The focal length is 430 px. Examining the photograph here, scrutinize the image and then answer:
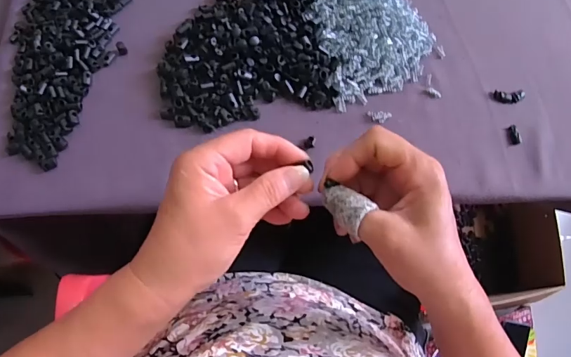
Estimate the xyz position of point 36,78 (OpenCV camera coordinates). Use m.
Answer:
(-0.250, -0.115, 0.387)

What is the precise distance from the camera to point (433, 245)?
0.26m

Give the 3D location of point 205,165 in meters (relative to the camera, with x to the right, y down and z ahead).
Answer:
(-0.049, -0.008, 0.261)

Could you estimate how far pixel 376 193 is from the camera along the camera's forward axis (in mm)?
308

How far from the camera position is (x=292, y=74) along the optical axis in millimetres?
403

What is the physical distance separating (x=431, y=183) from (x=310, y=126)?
0.16 meters

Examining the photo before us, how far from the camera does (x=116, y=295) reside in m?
0.24

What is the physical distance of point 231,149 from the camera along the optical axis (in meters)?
0.27

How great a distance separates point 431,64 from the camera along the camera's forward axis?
444 millimetres

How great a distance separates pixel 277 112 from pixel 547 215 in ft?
2.45

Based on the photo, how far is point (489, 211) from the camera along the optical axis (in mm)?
985

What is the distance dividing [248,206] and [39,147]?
24.7cm

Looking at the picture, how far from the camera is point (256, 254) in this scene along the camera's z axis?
527mm

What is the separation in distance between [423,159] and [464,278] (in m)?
0.08

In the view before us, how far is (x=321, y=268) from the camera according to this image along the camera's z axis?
0.52 metres

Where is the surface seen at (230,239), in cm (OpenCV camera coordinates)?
(-3.3, 3.6, 25.4)

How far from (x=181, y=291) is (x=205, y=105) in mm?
198
